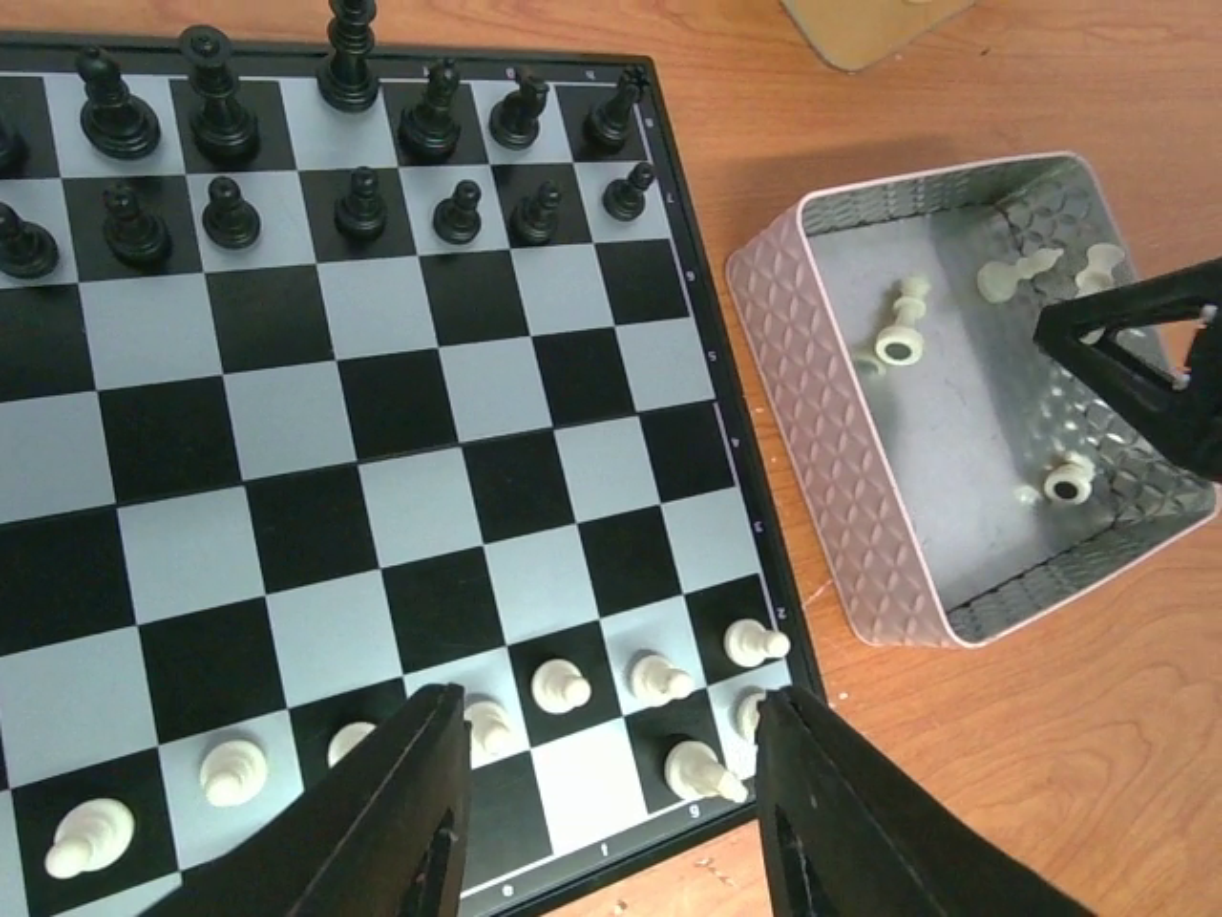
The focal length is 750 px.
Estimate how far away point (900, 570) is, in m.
0.260
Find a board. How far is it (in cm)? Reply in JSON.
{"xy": [319, 476], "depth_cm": 21.8}
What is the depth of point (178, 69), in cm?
22.6
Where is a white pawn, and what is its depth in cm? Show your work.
Position in the image: (96, 831)
Endpoints: (78, 804), (97, 870)
Apparent size = √((97 - 78)² + (870 - 804)²) = 69 px
Actual size ≈ 1.6 cm
Depth = focal length · actual size / apparent size = 750 · 1.6 / 69 = 17.4 cm
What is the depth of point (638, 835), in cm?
23.2
